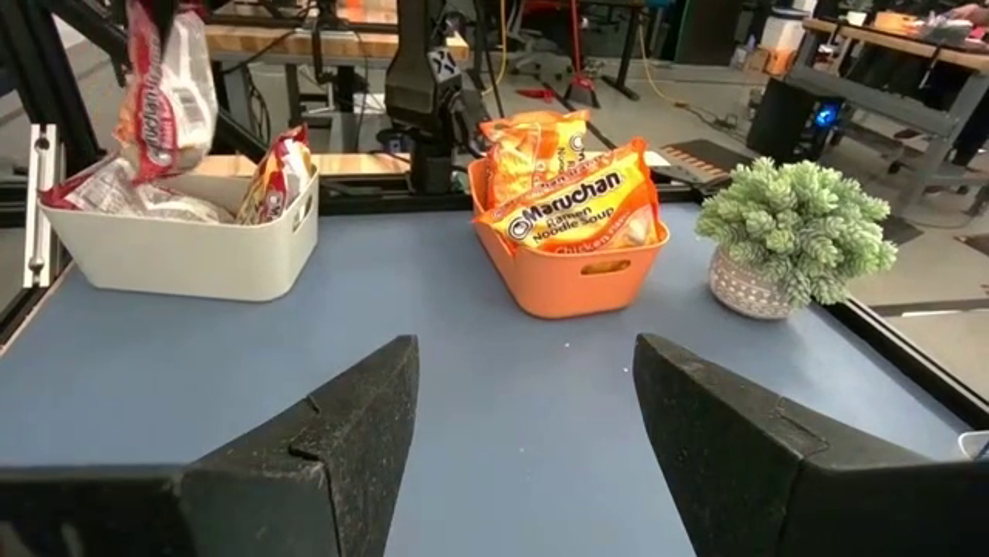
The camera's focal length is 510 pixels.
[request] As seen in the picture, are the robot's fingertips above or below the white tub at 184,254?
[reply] below
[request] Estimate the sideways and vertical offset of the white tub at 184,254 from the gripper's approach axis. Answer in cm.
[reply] left 26 cm and down 7 cm
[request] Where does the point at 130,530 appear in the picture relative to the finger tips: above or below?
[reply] below
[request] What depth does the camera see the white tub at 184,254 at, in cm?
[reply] 40 cm
